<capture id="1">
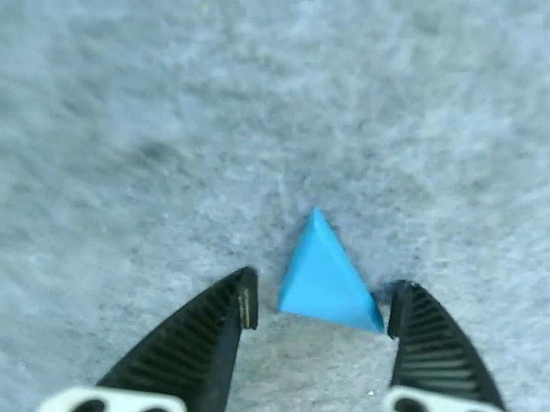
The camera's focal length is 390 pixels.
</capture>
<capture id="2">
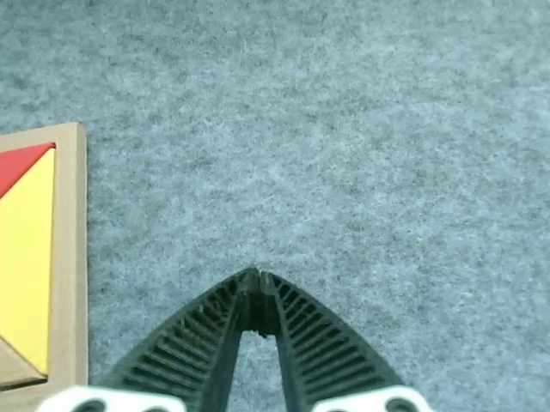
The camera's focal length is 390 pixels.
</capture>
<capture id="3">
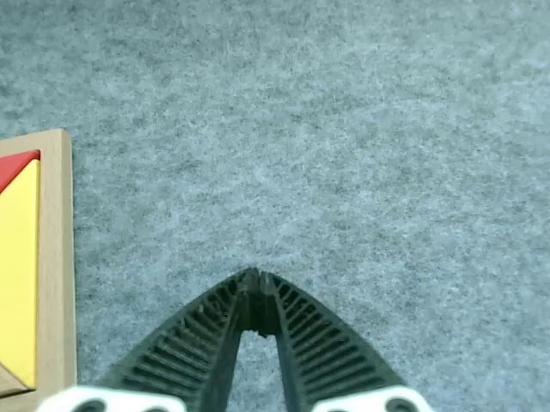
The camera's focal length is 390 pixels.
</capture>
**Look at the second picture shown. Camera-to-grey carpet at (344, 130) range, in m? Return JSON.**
{"answer_m": 0.178}

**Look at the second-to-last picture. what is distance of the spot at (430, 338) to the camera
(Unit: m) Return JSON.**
{"answer_m": 0.144}

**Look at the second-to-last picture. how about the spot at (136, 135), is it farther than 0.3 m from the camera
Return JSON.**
{"answer": false}

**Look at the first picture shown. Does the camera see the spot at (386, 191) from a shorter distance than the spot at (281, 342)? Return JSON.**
{"answer": true}

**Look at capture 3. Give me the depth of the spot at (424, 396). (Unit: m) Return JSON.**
{"answer_m": 0.138}

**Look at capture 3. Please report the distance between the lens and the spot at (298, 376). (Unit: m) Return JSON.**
{"answer_m": 0.083}

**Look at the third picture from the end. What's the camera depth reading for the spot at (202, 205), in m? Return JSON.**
{"answer_m": 0.101}

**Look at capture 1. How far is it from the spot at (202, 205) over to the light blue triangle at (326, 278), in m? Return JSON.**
{"answer_m": 0.038}

